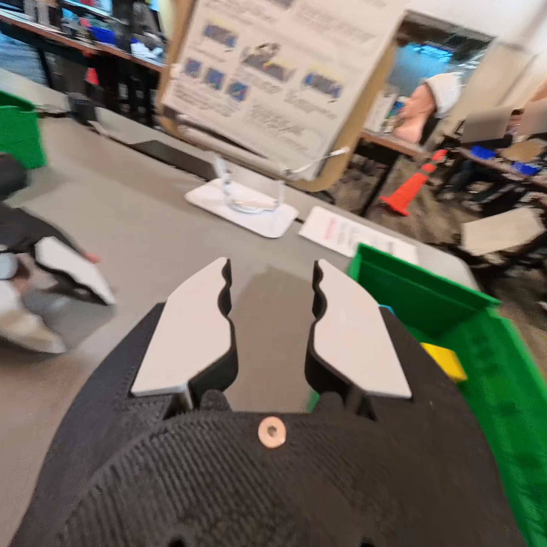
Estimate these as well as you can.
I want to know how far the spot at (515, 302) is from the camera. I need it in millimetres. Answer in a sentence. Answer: The distance from the camera to the spot at (515, 302) is 1963 millimetres.
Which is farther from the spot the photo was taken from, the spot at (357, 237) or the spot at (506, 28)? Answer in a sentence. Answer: Depth comparison of the spot at (357, 237) and the spot at (506, 28): the farther is the spot at (506, 28).
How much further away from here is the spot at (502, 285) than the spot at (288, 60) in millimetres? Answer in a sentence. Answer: Depth-wise, the spot at (502, 285) exceeds the spot at (288, 60) by 1781 millimetres.
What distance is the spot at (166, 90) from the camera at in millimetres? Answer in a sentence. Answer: The distance between the lens and the spot at (166, 90) is 380 millimetres.
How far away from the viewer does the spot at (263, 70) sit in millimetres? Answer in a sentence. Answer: The spot at (263, 70) appears at a camera distance of 341 millimetres.
